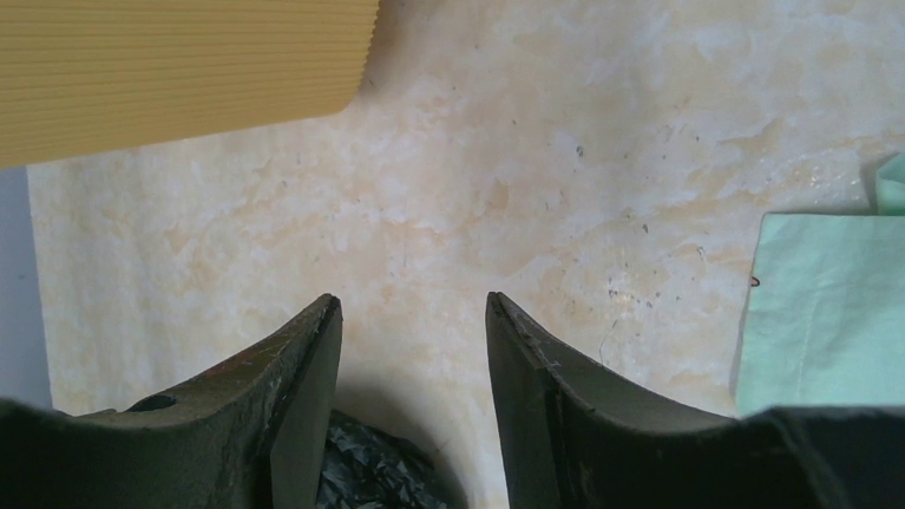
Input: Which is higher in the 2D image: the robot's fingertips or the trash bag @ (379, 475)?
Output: the robot's fingertips
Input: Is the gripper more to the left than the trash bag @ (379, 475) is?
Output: no
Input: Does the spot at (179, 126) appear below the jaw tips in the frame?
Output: no
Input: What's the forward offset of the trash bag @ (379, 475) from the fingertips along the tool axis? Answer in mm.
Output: 15 millimeters
